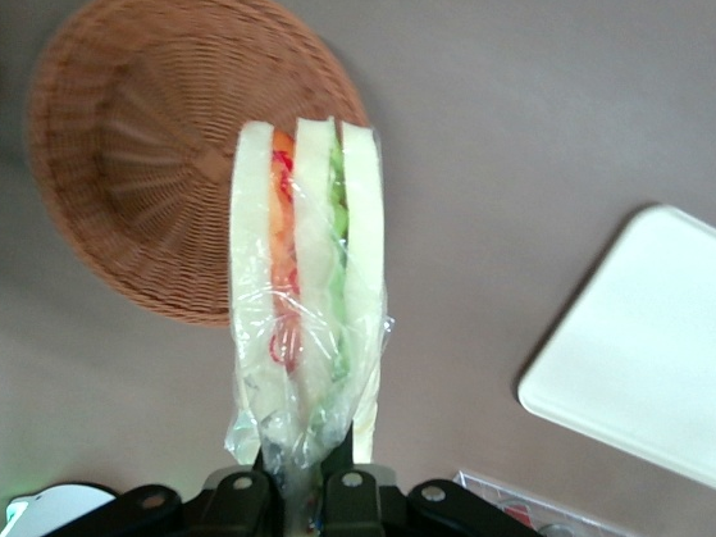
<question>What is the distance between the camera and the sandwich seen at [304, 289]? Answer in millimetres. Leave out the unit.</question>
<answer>128</answer>
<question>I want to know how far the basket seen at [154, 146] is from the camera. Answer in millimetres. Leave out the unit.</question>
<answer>462</answer>
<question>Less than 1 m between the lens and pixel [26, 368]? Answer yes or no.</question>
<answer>yes</answer>
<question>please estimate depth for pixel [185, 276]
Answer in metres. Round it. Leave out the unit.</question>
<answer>0.50</answer>
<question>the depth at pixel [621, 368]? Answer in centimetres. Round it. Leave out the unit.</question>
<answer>55</answer>
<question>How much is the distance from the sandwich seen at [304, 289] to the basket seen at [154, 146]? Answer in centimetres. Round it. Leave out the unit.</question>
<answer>39</answer>
